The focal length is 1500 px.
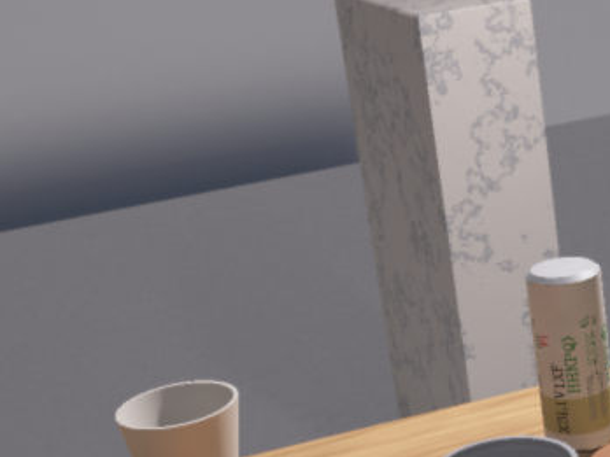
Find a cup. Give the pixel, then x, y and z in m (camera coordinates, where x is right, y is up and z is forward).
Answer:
(183, 443), at (-0.083, -0.148, 1.039)

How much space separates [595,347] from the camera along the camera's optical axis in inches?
40.82

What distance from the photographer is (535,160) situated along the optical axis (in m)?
2.388

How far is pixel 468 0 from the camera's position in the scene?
2393mm

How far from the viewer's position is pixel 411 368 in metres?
2.862

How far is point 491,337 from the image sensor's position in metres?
2.440

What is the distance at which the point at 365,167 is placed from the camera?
2895 millimetres

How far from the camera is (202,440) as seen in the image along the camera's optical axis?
41.05 inches

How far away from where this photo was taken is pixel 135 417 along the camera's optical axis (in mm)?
1097
